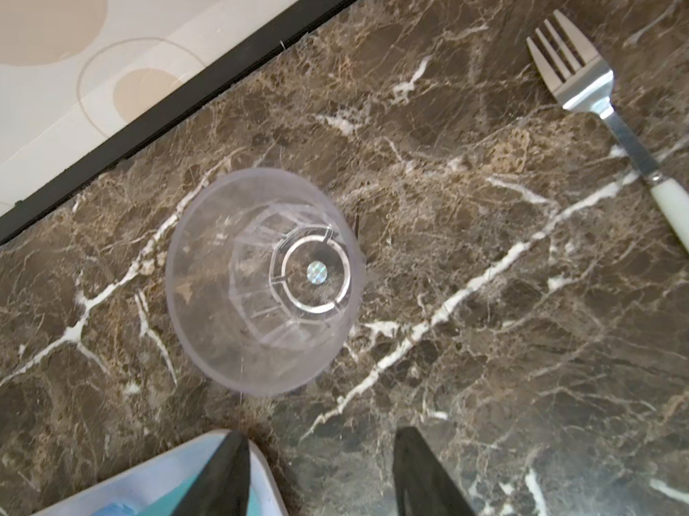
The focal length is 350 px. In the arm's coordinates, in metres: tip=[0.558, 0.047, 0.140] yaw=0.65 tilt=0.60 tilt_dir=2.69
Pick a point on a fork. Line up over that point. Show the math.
Fork: pixel (662, 181)
Spot straight below the gripper: (377, 351)
Offset right in the image ≈ 0.141 m
Offset up in the image ≈ 0.086 m
Image right, in the arm's axes = (cos(yaw), sin(yaw)) = (cos(0.65), sin(0.65)) = (0.796, 0.605)
Image up, in the arm's axes = (-sin(yaw), cos(yaw)) = (-0.605, 0.796)
Move = offset right × image right + offset up × image up = 0.141 × (0.796, 0.605) + 0.086 × (-0.605, 0.796) = (0.060, 0.154) m
Target = tip + move = (0.558, 0.047) + (0.060, 0.154) = (0.618, 0.201) m
Length of the move = √(0.060² + 0.154²) = 0.165 m
Lined up before moving (within 0.02 m)? 0.165 ≥ 0.02, so no
